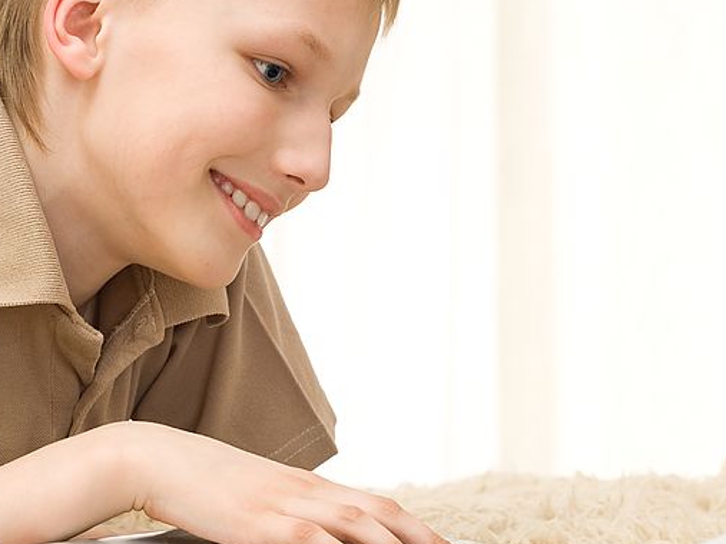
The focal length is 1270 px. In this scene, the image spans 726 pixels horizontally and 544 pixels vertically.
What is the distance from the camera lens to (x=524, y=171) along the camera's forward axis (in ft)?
10.4

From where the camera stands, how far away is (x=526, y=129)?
316cm

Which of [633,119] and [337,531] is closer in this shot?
[337,531]

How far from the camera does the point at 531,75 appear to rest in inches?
124

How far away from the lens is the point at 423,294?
2934 mm

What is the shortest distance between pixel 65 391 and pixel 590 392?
7.01 feet

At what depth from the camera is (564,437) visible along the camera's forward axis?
3056 mm

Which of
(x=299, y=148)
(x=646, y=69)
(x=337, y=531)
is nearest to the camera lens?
(x=337, y=531)

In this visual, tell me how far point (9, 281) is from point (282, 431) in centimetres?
40

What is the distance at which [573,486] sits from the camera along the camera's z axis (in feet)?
3.64

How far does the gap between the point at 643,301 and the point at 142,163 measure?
2136 mm

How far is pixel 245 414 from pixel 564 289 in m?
1.93

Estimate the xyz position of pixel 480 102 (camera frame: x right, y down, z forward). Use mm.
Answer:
(281, -406, 3073)

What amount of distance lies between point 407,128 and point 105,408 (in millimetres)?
1901

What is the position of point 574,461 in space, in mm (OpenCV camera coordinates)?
(504, 451, 3017)

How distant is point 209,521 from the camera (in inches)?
30.5

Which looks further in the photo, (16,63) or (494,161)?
(494,161)

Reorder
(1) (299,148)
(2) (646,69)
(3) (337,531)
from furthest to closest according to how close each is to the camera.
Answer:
(2) (646,69) > (1) (299,148) > (3) (337,531)

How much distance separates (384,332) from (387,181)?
344 millimetres

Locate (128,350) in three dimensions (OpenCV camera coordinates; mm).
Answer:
(-204, 68, 1098)

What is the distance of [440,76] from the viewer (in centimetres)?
299

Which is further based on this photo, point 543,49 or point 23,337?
point 543,49

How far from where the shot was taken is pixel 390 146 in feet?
9.56
